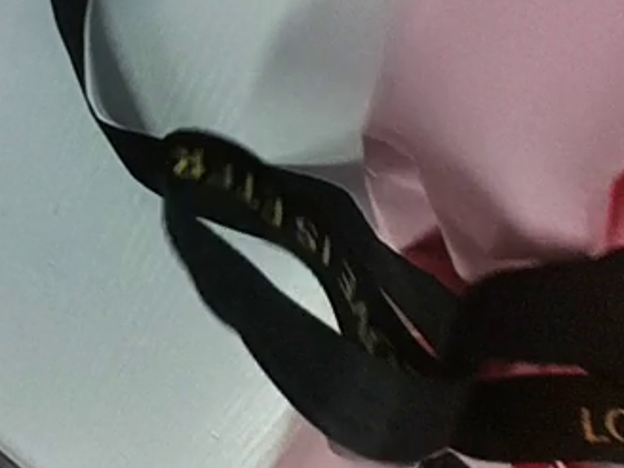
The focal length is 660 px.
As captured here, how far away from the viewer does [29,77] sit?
23.9 centimetres

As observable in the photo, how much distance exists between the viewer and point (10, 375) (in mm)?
280

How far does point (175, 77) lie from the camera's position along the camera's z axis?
0.226 metres

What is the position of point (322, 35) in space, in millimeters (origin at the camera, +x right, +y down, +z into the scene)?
(4, -66, 213)

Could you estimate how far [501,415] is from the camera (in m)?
0.156

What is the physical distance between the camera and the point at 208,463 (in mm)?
266

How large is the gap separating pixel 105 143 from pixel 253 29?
0.239 feet

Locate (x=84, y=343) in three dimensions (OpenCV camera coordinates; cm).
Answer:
(-9.5, 4.8, 26.5)

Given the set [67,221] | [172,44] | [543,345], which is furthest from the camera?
[67,221]

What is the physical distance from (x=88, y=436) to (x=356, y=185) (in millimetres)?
168

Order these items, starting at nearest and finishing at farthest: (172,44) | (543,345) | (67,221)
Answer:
1. (543,345)
2. (172,44)
3. (67,221)

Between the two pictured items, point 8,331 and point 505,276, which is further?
point 8,331

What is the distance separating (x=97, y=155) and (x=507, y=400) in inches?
6.75

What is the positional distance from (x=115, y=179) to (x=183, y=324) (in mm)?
62

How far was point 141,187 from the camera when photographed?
0.790 feet

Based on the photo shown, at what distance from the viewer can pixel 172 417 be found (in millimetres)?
264

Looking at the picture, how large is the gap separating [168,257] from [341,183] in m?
0.073

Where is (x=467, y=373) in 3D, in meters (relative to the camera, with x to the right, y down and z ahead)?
(0.038, 0.034, 0.155)

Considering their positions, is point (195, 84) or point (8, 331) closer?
point (195, 84)

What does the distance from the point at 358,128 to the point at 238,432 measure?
5.15 inches

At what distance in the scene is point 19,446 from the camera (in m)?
0.291

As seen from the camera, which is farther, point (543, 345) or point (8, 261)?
point (8, 261)

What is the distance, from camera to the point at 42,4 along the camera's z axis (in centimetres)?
23.0
